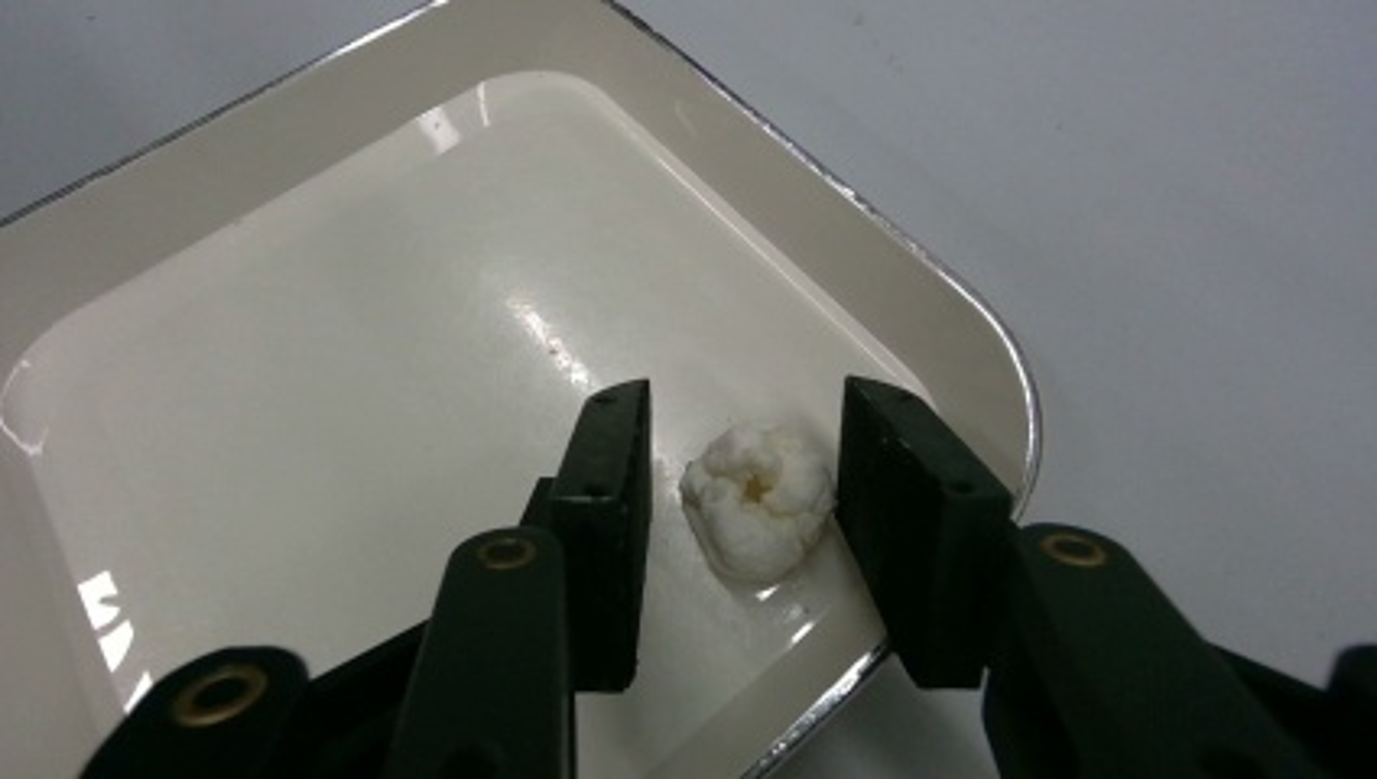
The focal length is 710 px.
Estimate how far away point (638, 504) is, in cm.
8.1
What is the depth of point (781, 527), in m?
0.101
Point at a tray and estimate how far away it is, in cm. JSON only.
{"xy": [488, 222], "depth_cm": 14.3}
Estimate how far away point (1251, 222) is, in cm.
13.7
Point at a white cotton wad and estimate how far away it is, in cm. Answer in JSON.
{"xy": [758, 482], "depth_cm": 10.4}
